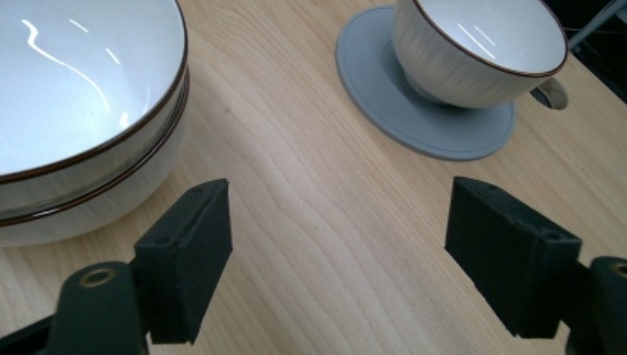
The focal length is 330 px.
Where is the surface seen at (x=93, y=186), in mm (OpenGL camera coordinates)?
(-70, -3, -104)

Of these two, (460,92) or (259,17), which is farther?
(259,17)

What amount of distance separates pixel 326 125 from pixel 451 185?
9.6 cm

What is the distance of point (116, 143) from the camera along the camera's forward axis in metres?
0.094

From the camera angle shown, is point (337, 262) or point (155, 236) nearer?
point (155, 236)

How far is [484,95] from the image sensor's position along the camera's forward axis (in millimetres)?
204

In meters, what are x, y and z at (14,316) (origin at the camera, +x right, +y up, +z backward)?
(-0.125, -0.058, -0.137)

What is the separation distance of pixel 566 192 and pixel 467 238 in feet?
0.760

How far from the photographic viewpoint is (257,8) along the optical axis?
257mm

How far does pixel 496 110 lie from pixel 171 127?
0.840 feet

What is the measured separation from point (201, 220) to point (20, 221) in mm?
64

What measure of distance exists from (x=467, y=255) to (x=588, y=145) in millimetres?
294

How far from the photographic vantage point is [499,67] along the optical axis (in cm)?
18.6

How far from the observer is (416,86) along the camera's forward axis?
248 millimetres

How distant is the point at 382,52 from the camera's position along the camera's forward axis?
0.874 ft

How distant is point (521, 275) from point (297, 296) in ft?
0.395

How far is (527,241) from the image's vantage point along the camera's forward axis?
68 mm

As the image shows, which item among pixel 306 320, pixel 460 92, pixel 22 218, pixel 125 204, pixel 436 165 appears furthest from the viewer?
pixel 436 165

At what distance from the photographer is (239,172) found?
19.2cm

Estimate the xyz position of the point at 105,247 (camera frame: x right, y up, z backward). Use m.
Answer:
(-0.099, -0.033, -0.157)

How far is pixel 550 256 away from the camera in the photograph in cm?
6.6

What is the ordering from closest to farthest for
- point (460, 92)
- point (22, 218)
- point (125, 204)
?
point (22, 218)
point (125, 204)
point (460, 92)

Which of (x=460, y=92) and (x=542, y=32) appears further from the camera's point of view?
(x=542, y=32)
